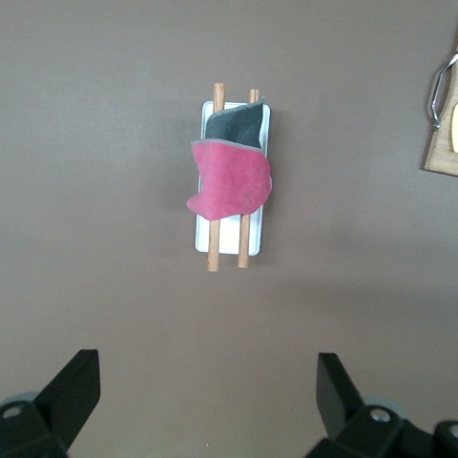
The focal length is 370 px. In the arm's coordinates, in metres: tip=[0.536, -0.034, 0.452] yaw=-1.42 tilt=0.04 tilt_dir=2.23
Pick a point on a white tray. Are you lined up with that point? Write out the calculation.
White tray: at (226, 245)
Going straight down, the gripper lands at: (237, 242)
Error right in the image ≈ -0.017 m
Error up in the image ≈ -0.005 m
Image right, in the arm's axes = (cos(yaw), sin(yaw)) = (cos(-1.42), sin(-1.42)) = (0.150, -0.989)
Image up, in the arm's axes = (-sin(yaw), cos(yaw)) = (0.989, 0.150)
Move = error right × image right + error up × image up = -0.017 × (0.150, -0.989) + (-0.005) × (0.989, 0.150) = (-0.007, 0.016) m
Target = tip + move = (0.536, -0.034) + (-0.007, 0.016) = (0.529, -0.018) m
Distance to move = √((-0.007)² + 0.016²) = 0.017 m
Lined up (within 0.02 m)? 0.017 < 0.02, so yes
